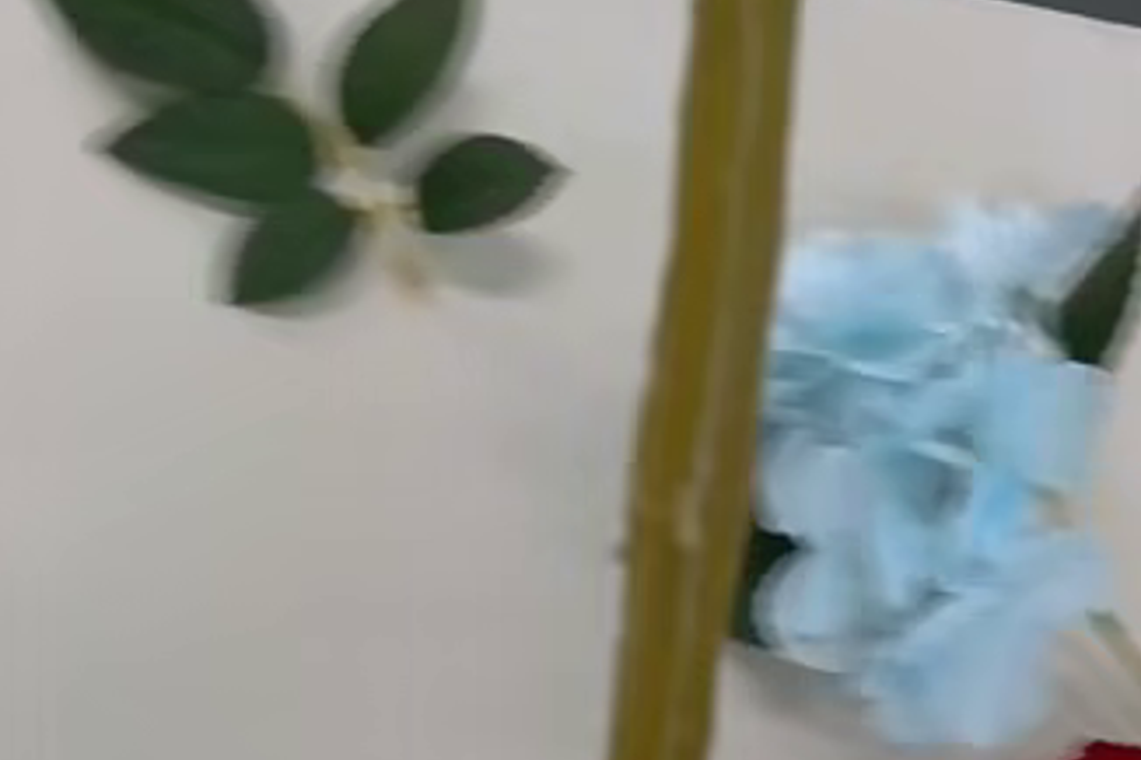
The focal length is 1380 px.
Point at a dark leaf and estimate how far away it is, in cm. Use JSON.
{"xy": [467, 180], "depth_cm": 38.5}
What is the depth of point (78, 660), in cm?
32.4
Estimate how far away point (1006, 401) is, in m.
0.35
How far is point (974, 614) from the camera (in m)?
0.35
